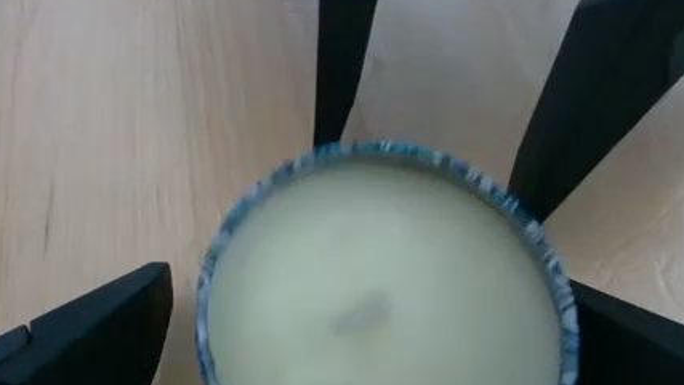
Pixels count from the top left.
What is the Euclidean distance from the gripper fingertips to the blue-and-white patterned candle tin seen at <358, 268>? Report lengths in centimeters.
2.8 centimeters in a straight line.
